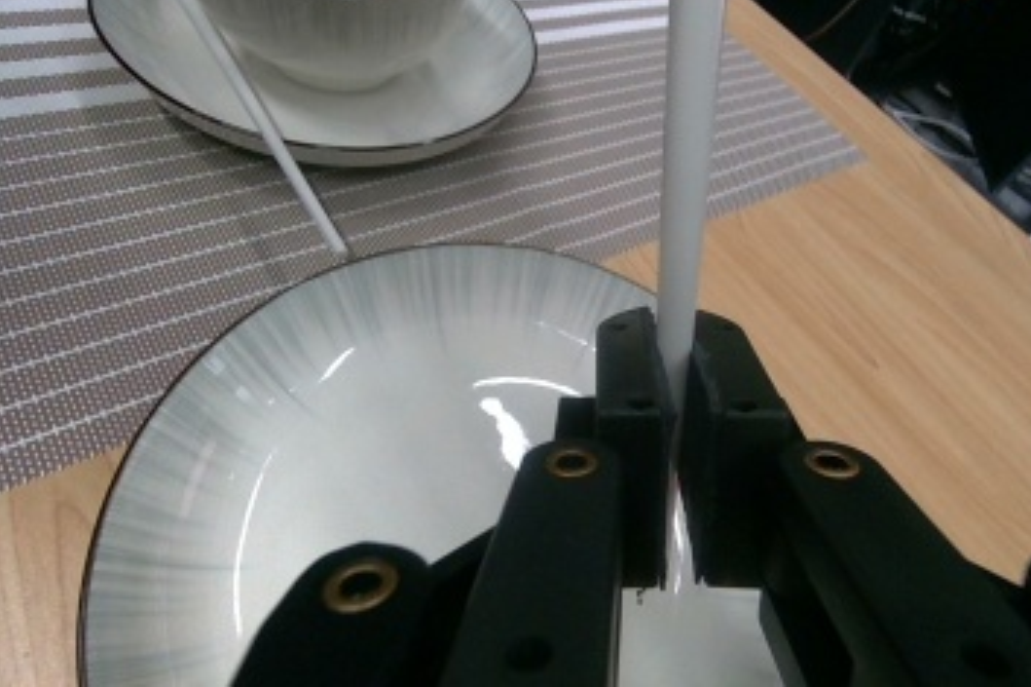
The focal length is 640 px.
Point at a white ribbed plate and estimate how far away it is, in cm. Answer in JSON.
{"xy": [340, 431], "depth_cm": 18.7}
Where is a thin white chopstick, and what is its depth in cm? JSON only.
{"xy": [267, 133], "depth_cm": 21.8}
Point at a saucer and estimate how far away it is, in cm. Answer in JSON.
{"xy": [410, 121], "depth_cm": 28.5}
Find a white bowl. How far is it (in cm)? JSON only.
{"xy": [340, 36], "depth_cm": 23.3}
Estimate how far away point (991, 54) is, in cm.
158.7
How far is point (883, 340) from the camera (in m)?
0.299
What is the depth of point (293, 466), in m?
0.178
